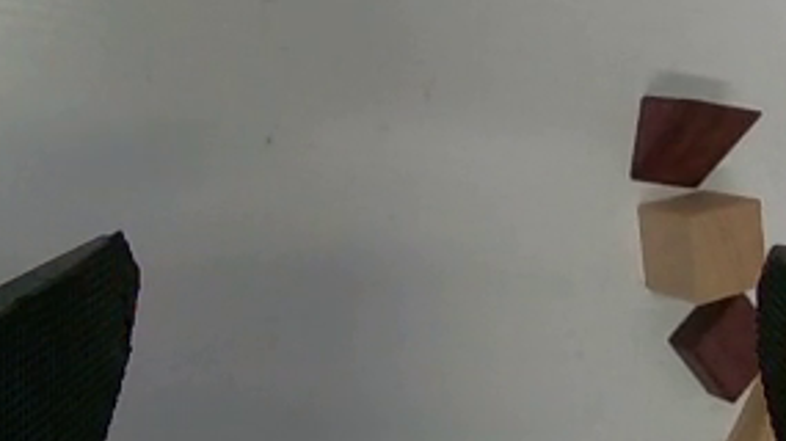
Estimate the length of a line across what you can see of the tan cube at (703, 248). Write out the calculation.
Actual span: about 3.5 cm
Edge pixels: (703, 194), (703, 301)
Apparent span = 301 - 194 = 107 px
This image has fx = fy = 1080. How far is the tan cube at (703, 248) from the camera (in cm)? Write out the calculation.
Distance from the camera = focal length * actual span / apparent span = 1080 * 3.5 / 107 = 35.3 cm
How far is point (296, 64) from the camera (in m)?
0.31
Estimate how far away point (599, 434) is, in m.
0.37
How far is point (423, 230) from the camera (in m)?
0.33
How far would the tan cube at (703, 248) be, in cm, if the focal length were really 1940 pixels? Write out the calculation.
Distance from the camera = focal length * actual span / apparent span = 1940 * 3.5 / 107 = 63.5 cm
